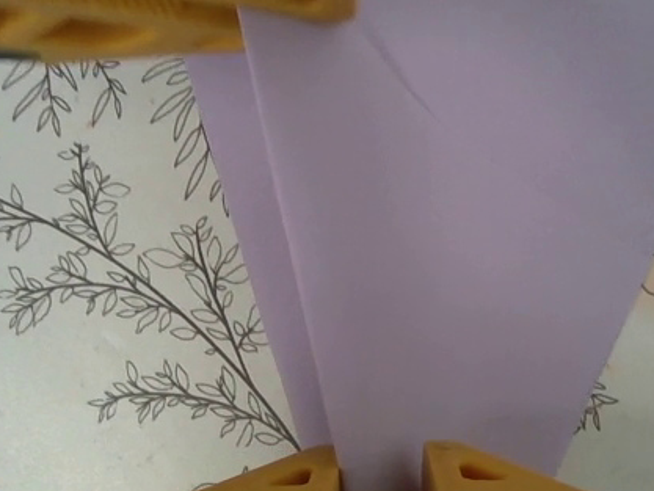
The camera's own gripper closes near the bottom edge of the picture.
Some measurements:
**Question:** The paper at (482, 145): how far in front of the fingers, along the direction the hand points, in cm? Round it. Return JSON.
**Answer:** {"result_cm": 4}

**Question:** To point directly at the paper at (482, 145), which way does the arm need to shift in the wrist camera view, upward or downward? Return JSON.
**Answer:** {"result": "up"}

